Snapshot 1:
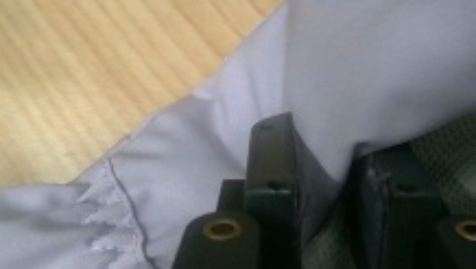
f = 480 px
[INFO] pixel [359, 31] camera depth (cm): 8.7
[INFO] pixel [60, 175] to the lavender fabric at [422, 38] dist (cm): 11.0
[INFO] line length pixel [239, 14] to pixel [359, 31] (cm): 7.1
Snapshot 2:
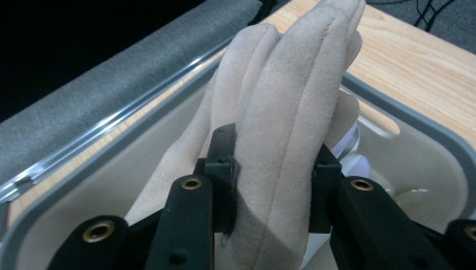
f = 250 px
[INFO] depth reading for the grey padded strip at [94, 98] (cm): 115.7
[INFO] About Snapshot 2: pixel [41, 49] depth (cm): 103.7
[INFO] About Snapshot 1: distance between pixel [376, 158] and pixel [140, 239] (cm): 6.2
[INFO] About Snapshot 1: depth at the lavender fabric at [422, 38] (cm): 7.6
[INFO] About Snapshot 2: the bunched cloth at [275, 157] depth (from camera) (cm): 7.8
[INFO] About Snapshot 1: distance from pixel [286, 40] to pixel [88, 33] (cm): 8.3
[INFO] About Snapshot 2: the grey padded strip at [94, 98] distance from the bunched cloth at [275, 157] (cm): 129.3
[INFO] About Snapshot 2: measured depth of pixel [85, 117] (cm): 111.8
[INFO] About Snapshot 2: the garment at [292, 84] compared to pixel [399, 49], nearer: garment at [292, 84]
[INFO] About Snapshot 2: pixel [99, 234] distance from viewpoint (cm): 5.9
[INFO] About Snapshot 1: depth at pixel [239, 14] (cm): 15.1
